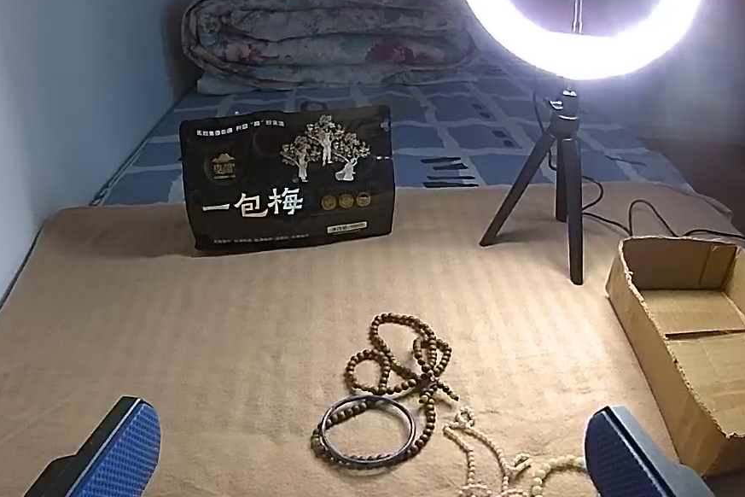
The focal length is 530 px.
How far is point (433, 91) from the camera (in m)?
1.174
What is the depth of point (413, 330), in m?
0.480
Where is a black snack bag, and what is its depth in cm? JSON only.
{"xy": [268, 178], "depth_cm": 56.7}
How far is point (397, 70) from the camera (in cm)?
121.6
